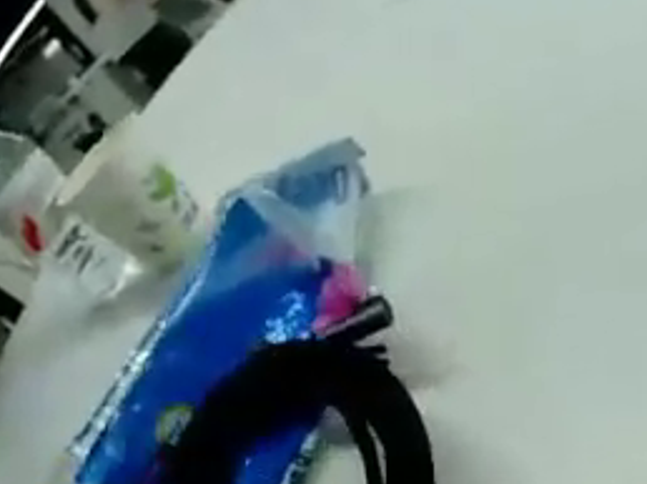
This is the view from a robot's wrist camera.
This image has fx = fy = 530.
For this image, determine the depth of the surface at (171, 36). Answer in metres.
It's about 3.021m away.
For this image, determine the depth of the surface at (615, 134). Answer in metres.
It's about 0.178m away.
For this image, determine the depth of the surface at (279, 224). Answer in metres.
It's about 0.194m away.
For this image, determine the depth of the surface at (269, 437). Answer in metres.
It's about 0.164m away.
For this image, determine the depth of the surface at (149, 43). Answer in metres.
It's about 3.069m away.
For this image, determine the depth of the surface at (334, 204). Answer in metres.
It's about 0.224m away.
